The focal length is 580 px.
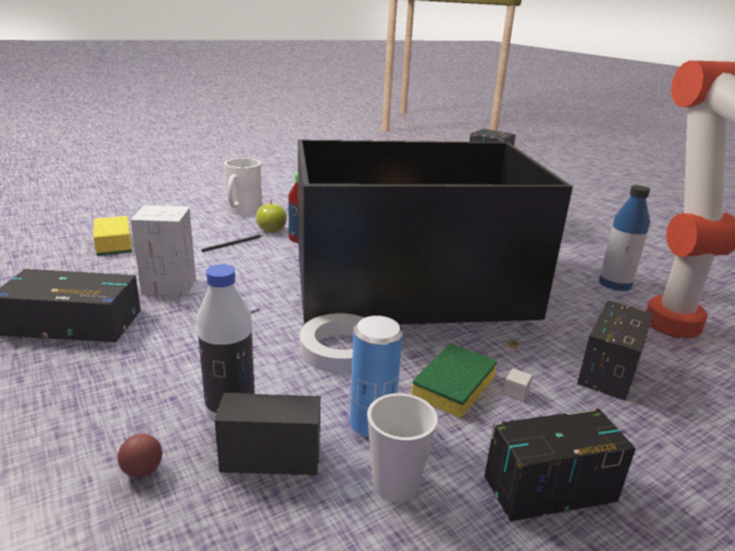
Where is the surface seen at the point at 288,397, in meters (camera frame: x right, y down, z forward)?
(-0.083, 0.128, 0.607)

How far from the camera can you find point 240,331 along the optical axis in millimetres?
620

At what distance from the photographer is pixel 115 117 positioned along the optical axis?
2.09 m

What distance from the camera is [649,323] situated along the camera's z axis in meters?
0.77

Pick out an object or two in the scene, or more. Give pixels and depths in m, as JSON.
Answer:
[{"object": "can", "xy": [373, 366], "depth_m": 0.609}, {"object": "bottle", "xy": [627, 241], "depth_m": 0.983}, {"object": "sponge", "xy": [112, 236], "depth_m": 1.040}, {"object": "ball", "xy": [140, 455], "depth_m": 0.568}]

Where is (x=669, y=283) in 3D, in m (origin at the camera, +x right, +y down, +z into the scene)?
(0.464, 0.012, 0.889)

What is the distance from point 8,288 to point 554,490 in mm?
743

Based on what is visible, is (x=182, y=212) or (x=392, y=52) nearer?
(x=182, y=212)

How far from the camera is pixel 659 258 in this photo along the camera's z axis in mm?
1160

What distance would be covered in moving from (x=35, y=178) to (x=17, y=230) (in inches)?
13.96

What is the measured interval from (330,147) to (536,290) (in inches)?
16.59

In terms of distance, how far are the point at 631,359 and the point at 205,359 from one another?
1.676 ft

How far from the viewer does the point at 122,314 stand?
32.18 inches

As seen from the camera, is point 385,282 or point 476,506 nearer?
point 476,506

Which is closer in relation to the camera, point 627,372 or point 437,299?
point 627,372

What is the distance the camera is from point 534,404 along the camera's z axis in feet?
2.38

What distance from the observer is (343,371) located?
763 millimetres

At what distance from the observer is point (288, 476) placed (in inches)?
23.63
